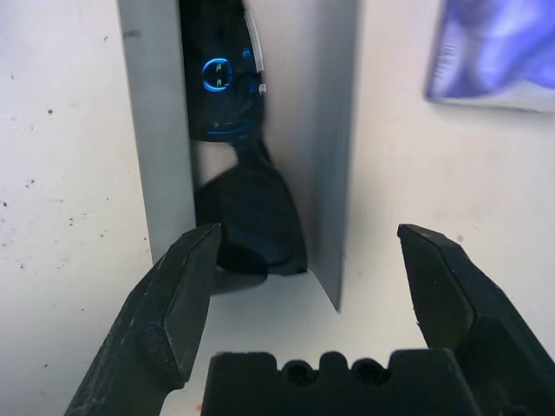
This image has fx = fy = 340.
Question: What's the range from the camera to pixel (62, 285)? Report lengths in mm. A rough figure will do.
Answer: Approximately 163 mm.

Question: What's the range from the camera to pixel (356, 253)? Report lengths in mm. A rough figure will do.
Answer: Approximately 215 mm.

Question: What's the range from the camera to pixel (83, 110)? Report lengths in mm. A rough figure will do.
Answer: Approximately 142 mm.

